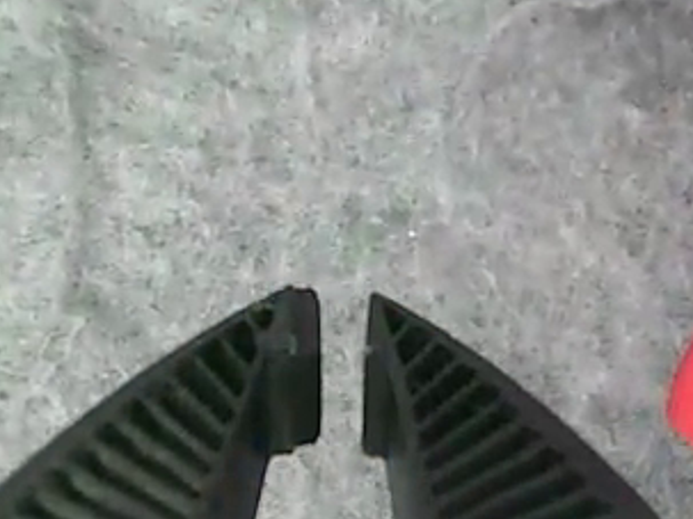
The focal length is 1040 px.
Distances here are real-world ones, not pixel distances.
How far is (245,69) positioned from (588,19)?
6.3cm

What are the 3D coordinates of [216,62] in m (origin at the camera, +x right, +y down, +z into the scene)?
(-0.024, -0.036, 0.189)

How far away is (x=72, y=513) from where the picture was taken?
94 mm

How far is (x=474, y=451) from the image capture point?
0.339 feet

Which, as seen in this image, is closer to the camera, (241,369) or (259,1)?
(241,369)

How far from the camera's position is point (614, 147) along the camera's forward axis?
18.9 cm

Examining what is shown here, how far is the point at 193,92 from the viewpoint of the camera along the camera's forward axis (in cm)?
19.1

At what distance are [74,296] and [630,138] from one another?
4.34 inches

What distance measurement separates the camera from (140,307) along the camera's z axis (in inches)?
8.10

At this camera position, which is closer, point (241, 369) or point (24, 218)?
point (241, 369)

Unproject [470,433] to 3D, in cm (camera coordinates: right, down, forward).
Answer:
(1.2, 1.7, 10.6)

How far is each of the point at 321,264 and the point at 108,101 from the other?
1.98 inches

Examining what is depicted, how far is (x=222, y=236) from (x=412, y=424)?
9.8 cm

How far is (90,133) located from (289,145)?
3.8 cm

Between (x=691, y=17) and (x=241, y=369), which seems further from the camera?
(x=691, y=17)

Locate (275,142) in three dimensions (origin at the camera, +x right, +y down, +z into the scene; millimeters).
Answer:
(-13, -22, 193)

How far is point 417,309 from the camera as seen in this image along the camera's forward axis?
0.202 m

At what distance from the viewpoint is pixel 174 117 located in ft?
0.634

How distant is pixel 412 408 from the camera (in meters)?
0.113

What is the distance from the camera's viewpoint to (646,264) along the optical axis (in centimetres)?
19.5
